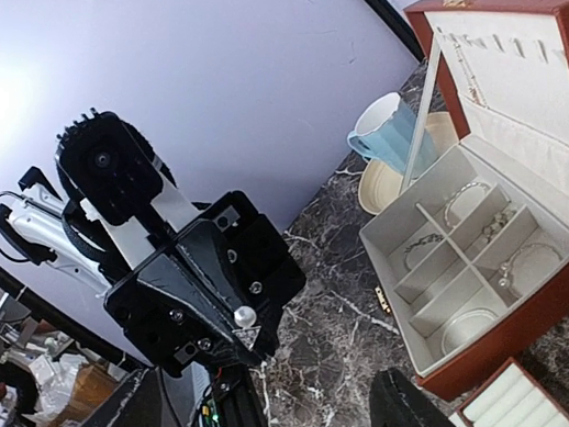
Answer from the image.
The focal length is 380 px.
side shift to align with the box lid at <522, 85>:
7.8 inches to the right
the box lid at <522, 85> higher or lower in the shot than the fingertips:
higher
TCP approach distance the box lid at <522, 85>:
7.4 inches
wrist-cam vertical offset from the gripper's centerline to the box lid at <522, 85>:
2.6 inches up
